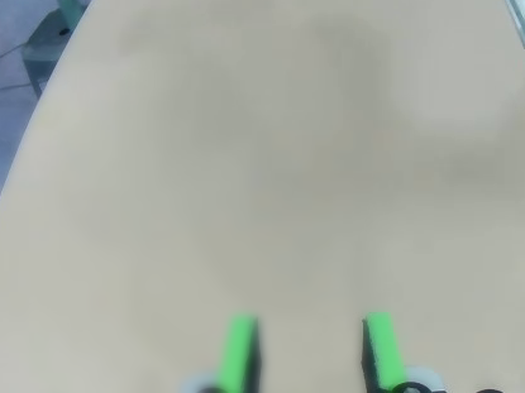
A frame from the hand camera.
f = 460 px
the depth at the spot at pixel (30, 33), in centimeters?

203.1 cm.

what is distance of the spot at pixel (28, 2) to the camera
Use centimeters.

218.2 cm.

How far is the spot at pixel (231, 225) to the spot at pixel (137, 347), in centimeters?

13.4 cm.

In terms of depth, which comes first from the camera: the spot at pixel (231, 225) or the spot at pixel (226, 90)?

The spot at pixel (231, 225).

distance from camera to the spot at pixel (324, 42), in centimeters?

51.6 cm.

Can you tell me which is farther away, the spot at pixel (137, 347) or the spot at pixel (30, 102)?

The spot at pixel (30, 102).

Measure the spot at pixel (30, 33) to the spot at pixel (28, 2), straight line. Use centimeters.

32.1 cm.

